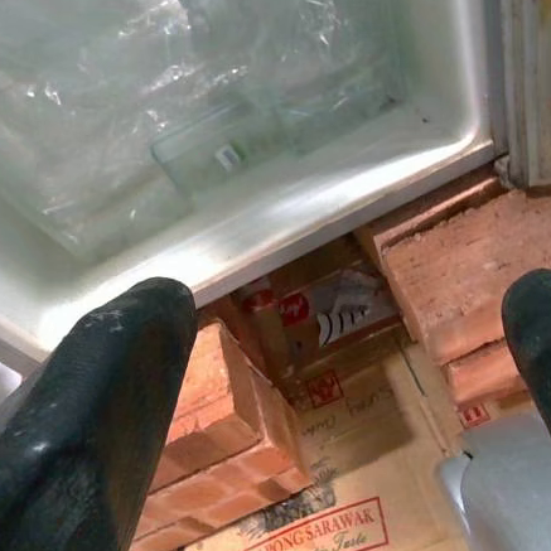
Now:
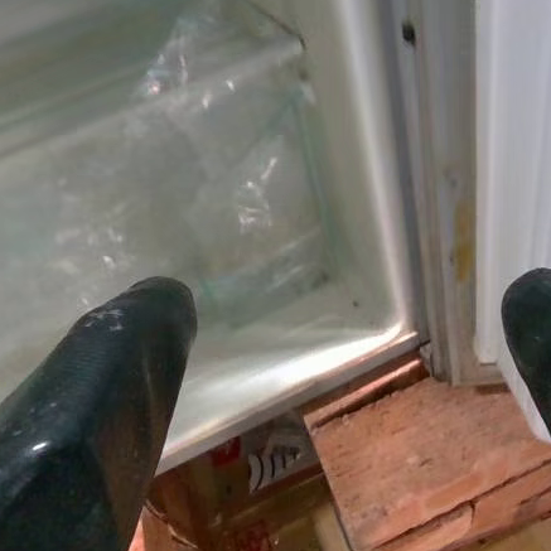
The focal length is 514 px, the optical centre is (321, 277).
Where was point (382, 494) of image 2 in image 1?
[458, 297]
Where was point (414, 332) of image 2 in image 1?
[489, 140]
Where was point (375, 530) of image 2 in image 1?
[450, 333]
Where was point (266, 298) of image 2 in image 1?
[332, 122]
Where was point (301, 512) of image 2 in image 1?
[372, 361]
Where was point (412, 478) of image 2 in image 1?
[490, 281]
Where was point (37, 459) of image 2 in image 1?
on the gripper
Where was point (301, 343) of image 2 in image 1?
[370, 160]
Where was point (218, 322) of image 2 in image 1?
[284, 150]
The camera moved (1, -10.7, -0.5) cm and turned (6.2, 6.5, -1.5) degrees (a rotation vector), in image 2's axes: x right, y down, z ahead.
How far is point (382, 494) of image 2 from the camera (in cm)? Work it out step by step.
In image 1: (458, 297)
Lens distortion: small
With the camera's turn undone = (458, 297) rotated by (-6.2, -6.5, 1.5) degrees = (397, 355)
Disparity in y = 355 - 494 = -139 px
Pixels from centre = 355 - 277 = 78 px
Depth = (focal length * move down - pixels from centre * move ahead) / disparity = (514 * (-10.7) - 78 * (-0.5)) / (-139) = (-5499.8 - (-39)) / (-139) = -5460.8 / (-139) = 39.3 cm
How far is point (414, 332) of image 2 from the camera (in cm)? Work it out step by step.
In image 1: (489, 140)
Lens distortion: small
With the camera's turn undone = (489, 140) rotated by (-6.2, -6.5, 1.5) degrees = (426, 205)
Disparity in y = 205 - 332 = -127 px
Pixels from centre = 205 - 277 = -72 px
Depth = (focal length * move down - pixels from centre * move ahead) / disparity = (514 * (-10.7) - (-72) * (-0.5)) / (-127) = (-5499.8 - 36) / (-127) = -5535.8 / (-127) = 43.6 cm
